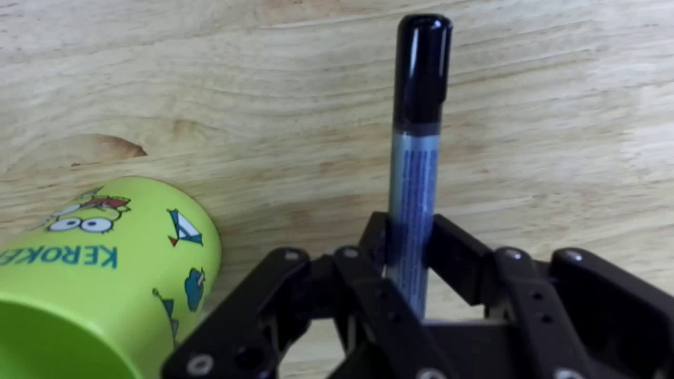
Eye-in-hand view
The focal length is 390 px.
Query: How far from the camera would you say the mug seen at <158, 237> is? Round it. Tell me briefly.
Result: 17 cm or so.
Query: What's the camera depth reading for the black marker seen at <418, 95>? Round it. Tell me briefly.
Result: Its depth is about 13 cm.
Query: Need depth of the surface at <325, 248> from the camera. Round it. Tell me briefly.
Result: That's 22 cm.
Query: What is the true 3D distance from the surface at <325, 248> to the surface at <131, 36>? Round it. Tell me briefly.
Result: roughly 14 cm
Query: What is the Euclidean distance between the surface at <177, 115> and the black marker seen at <418, 95>? Round it. Tell me briefly.
Result: Somewhere around 12 cm.
Query: Report the depth value at the surface at <177, 115>. Round it. Tell me briefly.
Result: 19 cm from the camera.
